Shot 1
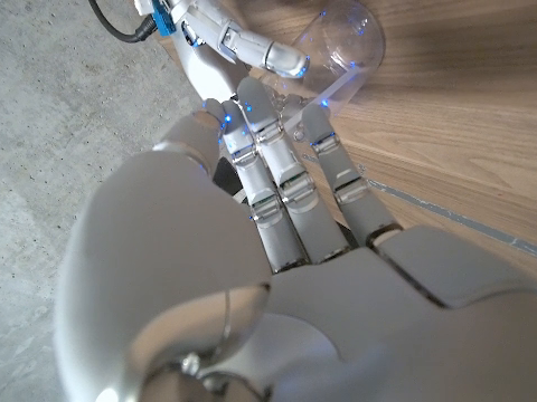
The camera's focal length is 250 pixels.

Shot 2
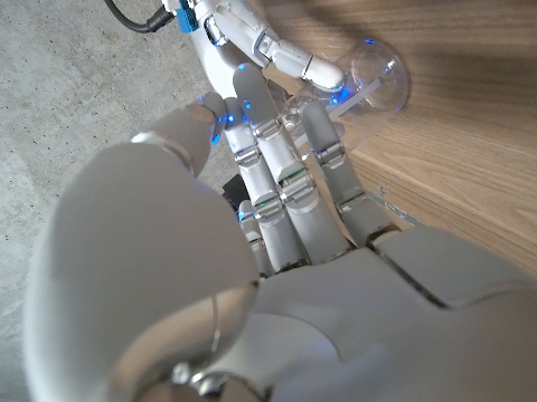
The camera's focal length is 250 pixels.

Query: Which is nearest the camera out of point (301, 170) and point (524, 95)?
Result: Point (301, 170)
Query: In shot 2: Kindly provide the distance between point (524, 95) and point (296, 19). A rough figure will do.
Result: 0.22 metres
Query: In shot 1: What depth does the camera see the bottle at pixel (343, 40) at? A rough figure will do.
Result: 0.21 metres
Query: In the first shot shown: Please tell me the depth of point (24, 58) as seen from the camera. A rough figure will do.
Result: 0.55 metres
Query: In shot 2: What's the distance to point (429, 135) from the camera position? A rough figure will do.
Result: 0.23 metres
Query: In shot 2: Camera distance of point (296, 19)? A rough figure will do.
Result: 0.28 metres
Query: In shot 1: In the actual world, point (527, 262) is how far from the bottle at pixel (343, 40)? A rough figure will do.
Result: 0.29 metres
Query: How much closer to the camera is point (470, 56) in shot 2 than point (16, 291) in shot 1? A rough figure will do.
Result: 0.52 metres
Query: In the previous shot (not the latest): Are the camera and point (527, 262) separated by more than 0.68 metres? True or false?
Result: False
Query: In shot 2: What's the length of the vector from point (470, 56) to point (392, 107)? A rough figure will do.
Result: 0.06 metres
